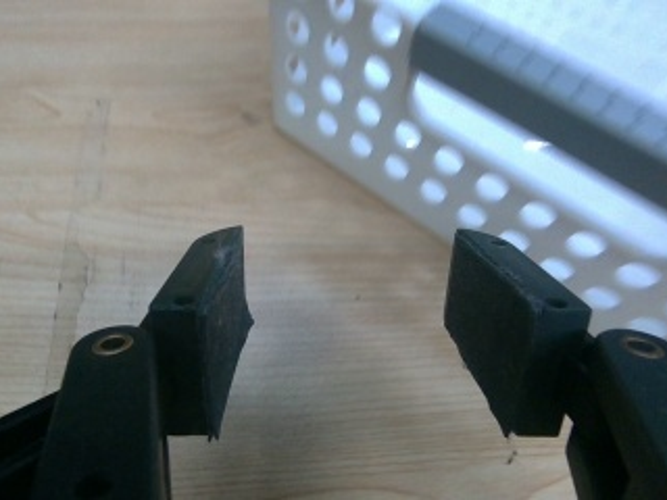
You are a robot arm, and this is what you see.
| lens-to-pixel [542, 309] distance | 7.5 centimeters |
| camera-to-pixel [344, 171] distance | 17.8 centimeters |
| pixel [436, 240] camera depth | 17.3 centimeters |
